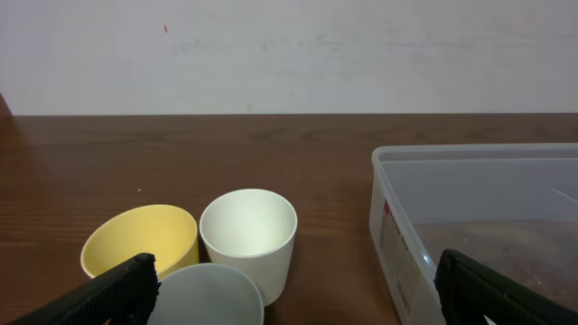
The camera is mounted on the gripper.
the on-screen vertical direction for getting the white cup @ [247, 227] to the grey-green cup @ [209, 296] is down
To be in the horizontal centre of the wrist-camera image, the yellow cup @ [153, 229] would need to be nudged to the right.
Best lateral move for the gripper to line up with the grey-green cup @ [209, 296]: left.
